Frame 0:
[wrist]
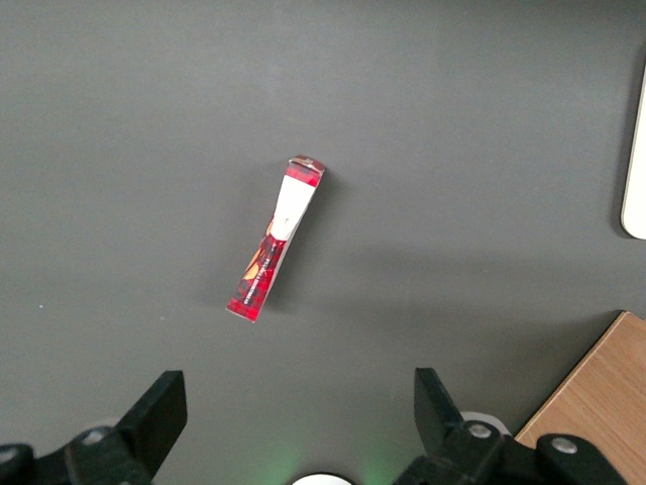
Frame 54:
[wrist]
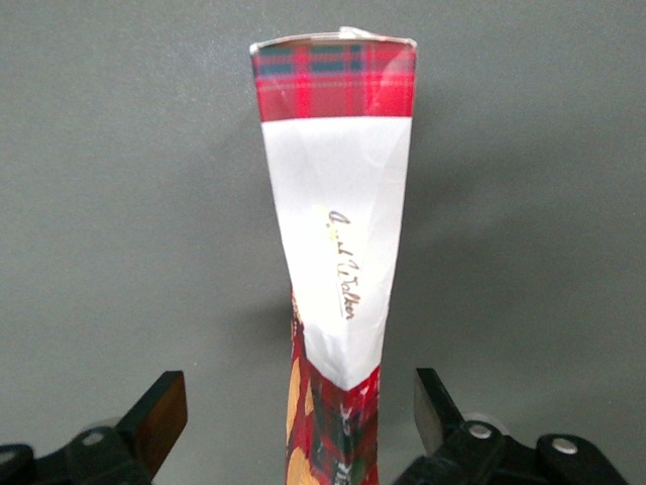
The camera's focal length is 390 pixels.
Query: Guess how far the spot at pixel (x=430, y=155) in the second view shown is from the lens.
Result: 19.8 cm
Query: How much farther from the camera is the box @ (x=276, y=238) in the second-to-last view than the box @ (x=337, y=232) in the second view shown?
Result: 36.8 cm
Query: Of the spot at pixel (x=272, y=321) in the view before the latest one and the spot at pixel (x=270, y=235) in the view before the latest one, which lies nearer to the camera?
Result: the spot at pixel (x=270, y=235) in the view before the latest one
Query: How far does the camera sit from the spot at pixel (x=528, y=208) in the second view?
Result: 20.6 cm
